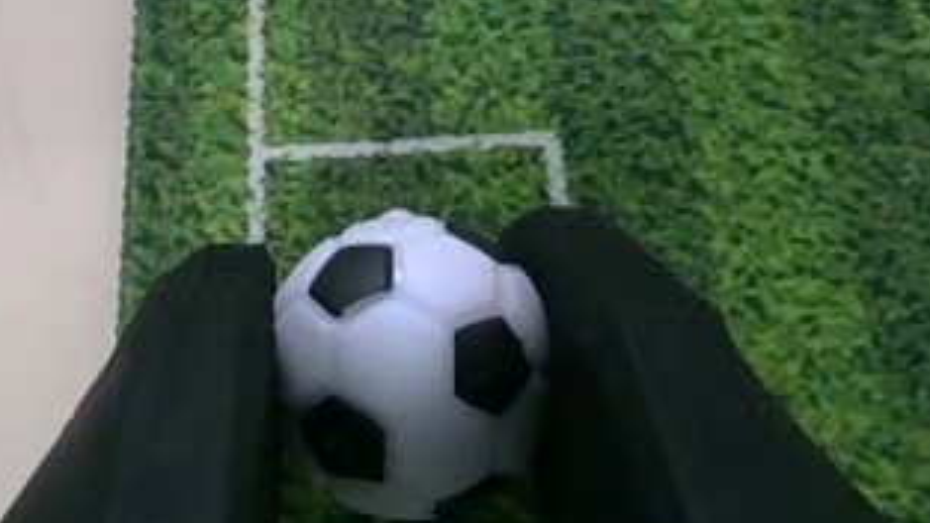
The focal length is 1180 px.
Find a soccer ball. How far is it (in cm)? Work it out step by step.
Pixel: (411, 364)
Opposite edges: (369, 221), (461, 494)
Apparent size = sqrt((461 - 369)^2 + (494 - 221)^2) = 288 px
Real size: about 2.1 cm
Depth = focal length * real size / apparent size = 1180 * 2.1 / 288 = 8.6 cm
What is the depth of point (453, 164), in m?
0.118
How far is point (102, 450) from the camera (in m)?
0.069
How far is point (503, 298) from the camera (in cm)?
8.3
